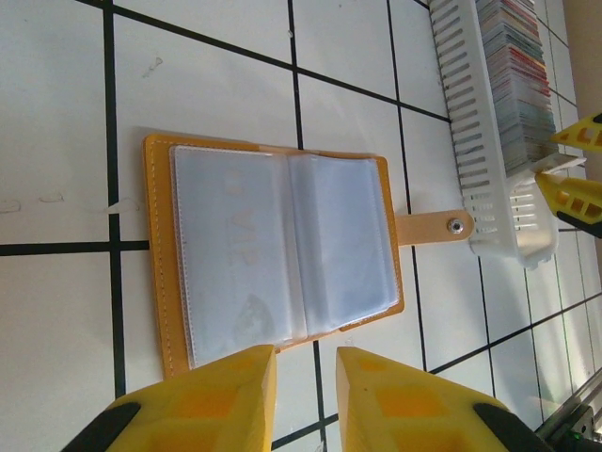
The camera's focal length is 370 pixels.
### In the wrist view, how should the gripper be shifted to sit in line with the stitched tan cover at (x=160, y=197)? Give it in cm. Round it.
6 cm left, then 2 cm up

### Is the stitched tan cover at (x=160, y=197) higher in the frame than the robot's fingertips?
yes

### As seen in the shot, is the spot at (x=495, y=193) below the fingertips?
no

